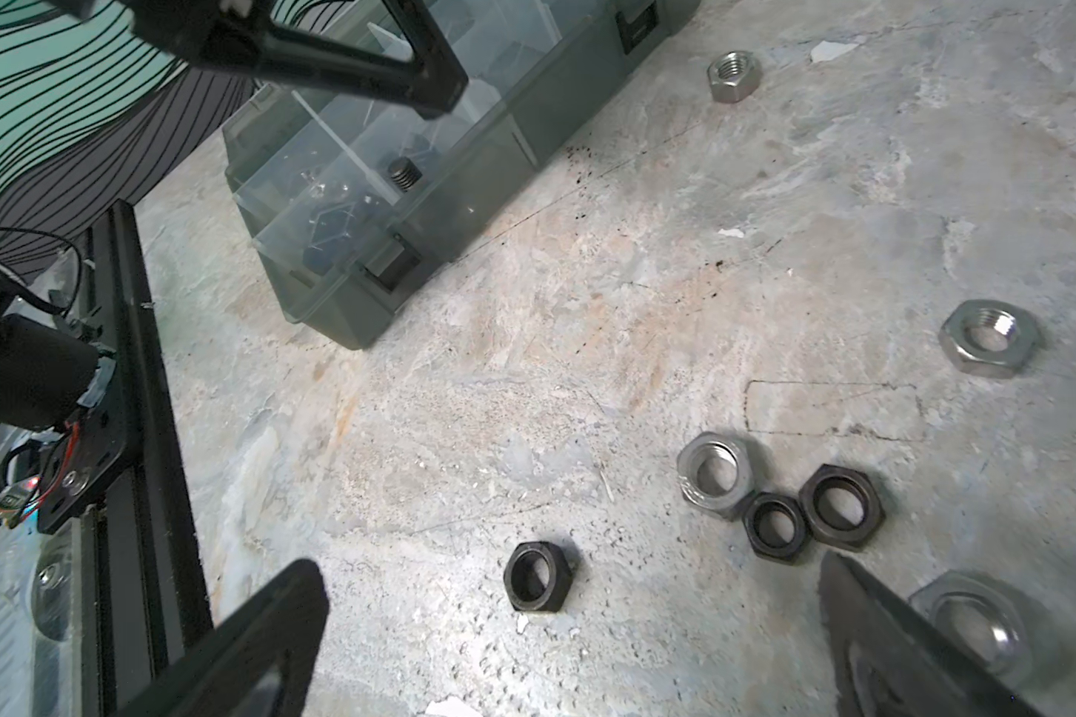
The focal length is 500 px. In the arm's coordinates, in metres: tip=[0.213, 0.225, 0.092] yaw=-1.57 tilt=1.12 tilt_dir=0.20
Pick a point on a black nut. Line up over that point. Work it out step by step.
Black nut: pixel (834, 532)
Going straight down, the gripper lands at: (662, 624)
Error right in the picture: about 0.056 m
Error up in the picture: about 0.019 m
Picture right, in the arm's axes = (cos(yaw), sin(yaw)) = (cos(-1.57), sin(-1.57)) = (0.001, -1.000)
Picture up, in the arm's axes = (-sin(yaw), cos(yaw)) = (1.000, 0.001)
Move = error right * picture right + error up * picture up = 0.056 * (0.001, -1.000) + 0.019 * (1.000, 0.001) = (0.019, -0.056) m
New position = tip + move = (0.213, 0.225) + (0.019, -0.056) = (0.232, 0.169) m
Length of the move = sqrt(0.019^2 + (-0.056)^2) = 0.059 m
Lined up already (within 0.02 m)? 0.059 >= 0.02, so no
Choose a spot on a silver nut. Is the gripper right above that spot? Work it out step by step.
Silver nut: pixel (987, 331)
Going straight down, the gripper lands at: (662, 624)
Error right in the picture: about 0.118 m
Error up in the picture: about 0.073 m
Picture right, in the arm's axes = (cos(yaw), sin(yaw)) = (cos(-1.57), sin(-1.57)) = (0.001, -1.000)
Picture up, in the arm's axes = (-sin(yaw), cos(yaw)) = (1.000, 0.001)
Move = error right * picture right + error up * picture up = 0.118 * (0.001, -1.000) + 0.073 * (1.000, 0.001) = (0.073, -0.118) m
New position = tip + move = (0.213, 0.225) + (0.073, -0.118) = (0.286, 0.107) m
Length of the move = sqrt(0.073^2 + (-0.118)^2) = 0.139 m
Lined up (within 0.02 m)? 0.139 >= 0.02, so no
